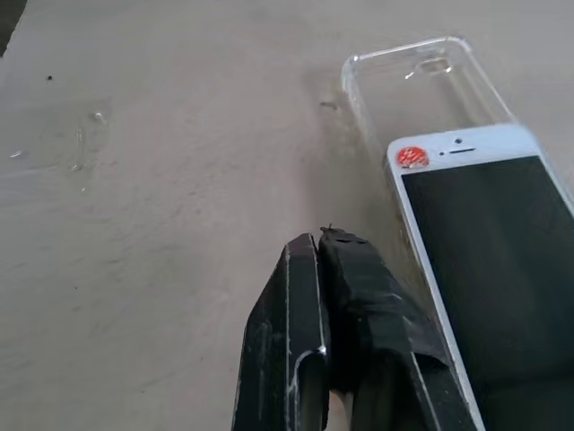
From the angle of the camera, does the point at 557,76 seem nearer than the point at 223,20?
Yes

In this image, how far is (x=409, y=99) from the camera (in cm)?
15.6

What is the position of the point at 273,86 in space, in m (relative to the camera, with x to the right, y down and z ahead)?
(-0.004, -0.061, 0.169)

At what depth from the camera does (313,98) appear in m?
0.164

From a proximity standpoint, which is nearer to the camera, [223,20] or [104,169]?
[104,169]

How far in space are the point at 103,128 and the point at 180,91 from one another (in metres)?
0.040

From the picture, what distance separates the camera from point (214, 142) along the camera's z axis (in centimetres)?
15.5

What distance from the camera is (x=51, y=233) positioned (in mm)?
138

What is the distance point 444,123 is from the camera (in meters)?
0.149

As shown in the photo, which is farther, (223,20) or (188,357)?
(223,20)

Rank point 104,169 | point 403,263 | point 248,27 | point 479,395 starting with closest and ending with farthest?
point 479,395 → point 403,263 → point 104,169 → point 248,27

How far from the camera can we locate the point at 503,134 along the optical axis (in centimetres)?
13.8

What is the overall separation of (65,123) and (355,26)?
0.150 metres

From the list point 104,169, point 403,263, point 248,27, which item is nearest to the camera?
point 403,263

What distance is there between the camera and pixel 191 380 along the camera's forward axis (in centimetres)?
11.1

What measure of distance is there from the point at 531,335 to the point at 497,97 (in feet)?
0.331

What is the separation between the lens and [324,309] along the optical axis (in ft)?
0.208

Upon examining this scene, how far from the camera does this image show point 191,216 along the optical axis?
0.139m

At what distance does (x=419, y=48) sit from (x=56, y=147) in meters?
0.175

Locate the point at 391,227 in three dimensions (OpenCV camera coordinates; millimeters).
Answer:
(40, 5, 130)

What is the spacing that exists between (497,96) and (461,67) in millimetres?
22

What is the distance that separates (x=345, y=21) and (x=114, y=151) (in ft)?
0.439

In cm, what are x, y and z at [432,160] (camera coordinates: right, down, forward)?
(5.8, -2.1, 13.5)
